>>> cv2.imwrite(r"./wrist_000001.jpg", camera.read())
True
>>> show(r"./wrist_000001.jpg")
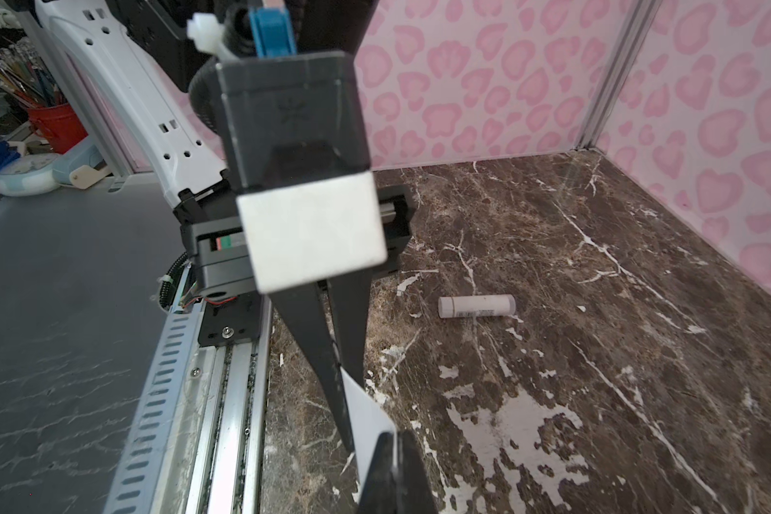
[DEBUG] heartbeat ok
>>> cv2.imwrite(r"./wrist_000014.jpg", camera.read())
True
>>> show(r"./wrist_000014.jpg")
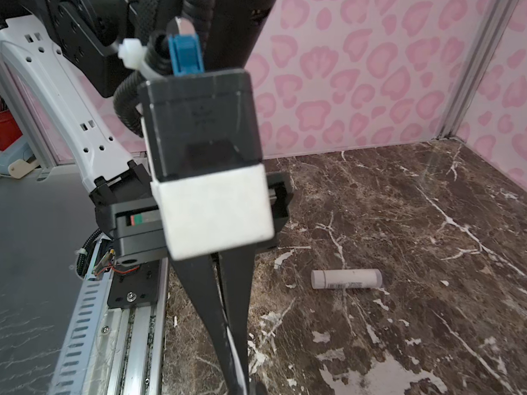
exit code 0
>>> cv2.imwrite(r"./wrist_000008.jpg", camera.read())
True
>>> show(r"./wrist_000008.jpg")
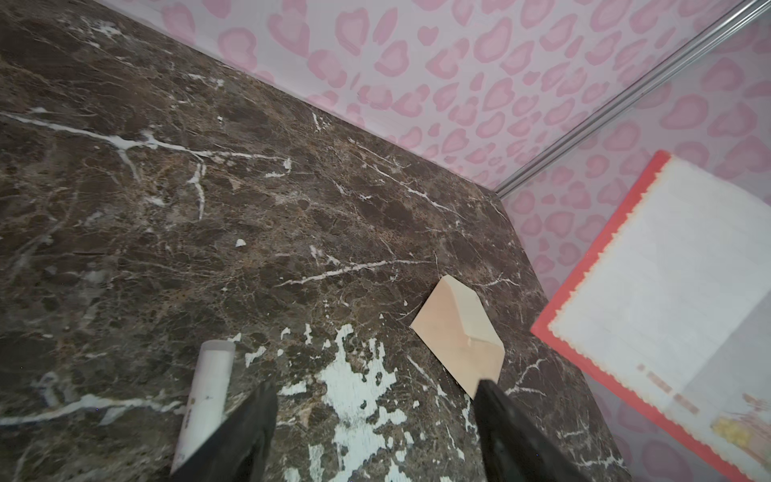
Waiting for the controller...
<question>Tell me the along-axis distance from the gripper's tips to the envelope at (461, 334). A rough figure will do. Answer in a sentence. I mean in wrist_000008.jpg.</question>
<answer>For the fingertips to be even with the envelope at (461, 334), the arm must advance 24 centimeters.</answer>
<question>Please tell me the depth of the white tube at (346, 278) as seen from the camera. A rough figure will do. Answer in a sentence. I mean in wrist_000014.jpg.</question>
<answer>The distance from the camera to the white tube at (346, 278) is 41 centimeters.</answer>
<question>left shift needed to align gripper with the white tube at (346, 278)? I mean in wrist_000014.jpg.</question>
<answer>No</answer>
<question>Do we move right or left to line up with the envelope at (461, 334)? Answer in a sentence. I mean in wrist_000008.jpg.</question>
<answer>To grasp the envelope at (461, 334), the jaws have to slide right.</answer>
